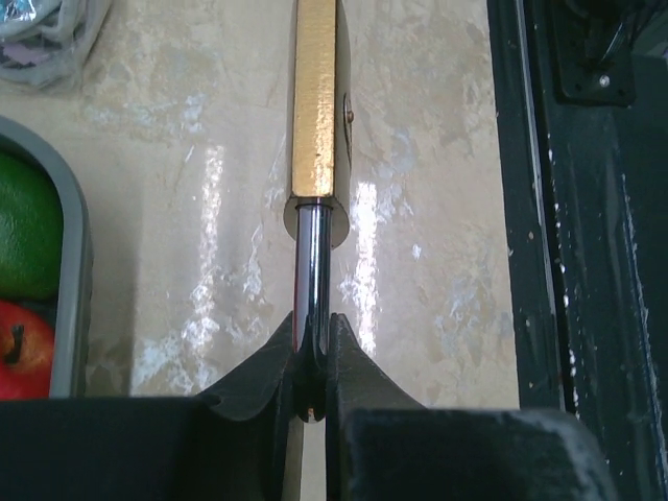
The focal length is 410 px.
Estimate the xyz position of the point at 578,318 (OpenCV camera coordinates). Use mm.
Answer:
(173, 47, 293)

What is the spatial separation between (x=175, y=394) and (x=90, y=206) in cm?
12.6

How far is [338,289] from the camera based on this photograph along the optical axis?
0.877 ft

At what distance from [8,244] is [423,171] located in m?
0.245

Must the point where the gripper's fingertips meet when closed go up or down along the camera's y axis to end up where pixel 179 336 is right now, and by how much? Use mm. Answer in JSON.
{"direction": "down", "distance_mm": 25}

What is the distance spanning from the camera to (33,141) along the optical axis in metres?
0.189

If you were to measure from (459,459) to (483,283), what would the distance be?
27.3 cm

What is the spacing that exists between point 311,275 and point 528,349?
0.254m

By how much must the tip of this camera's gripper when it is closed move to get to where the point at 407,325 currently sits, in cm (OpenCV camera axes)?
(5.3, 2.3, 12.4)

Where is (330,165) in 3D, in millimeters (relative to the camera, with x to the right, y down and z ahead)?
(-2, -18, 82)

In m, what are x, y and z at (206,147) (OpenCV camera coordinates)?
(-0.089, -0.070, 0.268)

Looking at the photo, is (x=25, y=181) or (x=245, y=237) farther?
(x=245, y=237)

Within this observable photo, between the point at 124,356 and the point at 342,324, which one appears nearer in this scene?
the point at 342,324

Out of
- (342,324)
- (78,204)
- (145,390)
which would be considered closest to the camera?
(342,324)

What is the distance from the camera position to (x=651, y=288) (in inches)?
11.98

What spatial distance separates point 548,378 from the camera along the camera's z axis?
28.6 centimetres

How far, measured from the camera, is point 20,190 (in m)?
0.189

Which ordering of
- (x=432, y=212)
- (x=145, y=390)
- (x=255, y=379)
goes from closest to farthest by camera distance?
(x=255, y=379), (x=145, y=390), (x=432, y=212)

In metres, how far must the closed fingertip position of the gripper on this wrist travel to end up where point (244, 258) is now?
0.125

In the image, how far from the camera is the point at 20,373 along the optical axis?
0.579 feet

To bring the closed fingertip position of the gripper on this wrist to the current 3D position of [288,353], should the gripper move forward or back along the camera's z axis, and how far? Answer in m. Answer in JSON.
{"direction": "back", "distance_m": 0.047}

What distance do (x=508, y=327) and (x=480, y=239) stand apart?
0.065 m

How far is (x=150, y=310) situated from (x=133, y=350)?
25 millimetres

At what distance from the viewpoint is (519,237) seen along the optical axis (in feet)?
0.999

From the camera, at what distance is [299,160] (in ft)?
0.271

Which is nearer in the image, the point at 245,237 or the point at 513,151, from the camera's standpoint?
the point at 245,237

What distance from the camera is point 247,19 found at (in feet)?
0.953
